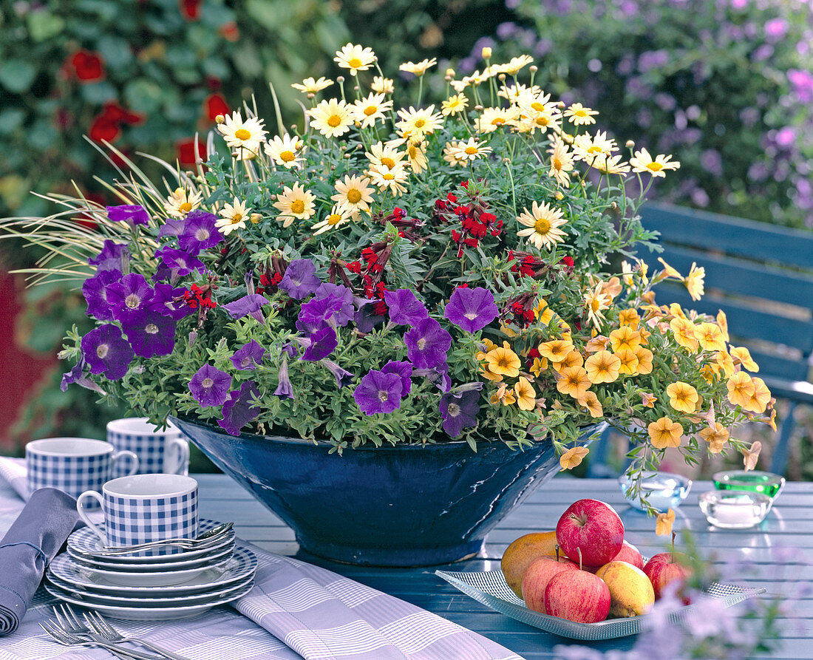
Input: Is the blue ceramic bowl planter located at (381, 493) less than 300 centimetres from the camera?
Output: yes
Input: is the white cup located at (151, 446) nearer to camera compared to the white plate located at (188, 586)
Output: no
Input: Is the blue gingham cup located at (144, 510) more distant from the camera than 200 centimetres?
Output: no
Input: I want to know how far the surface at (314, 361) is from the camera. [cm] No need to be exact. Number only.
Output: 122
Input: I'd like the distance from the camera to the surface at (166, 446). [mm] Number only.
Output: 1661
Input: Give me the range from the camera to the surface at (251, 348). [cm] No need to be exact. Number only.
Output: 122
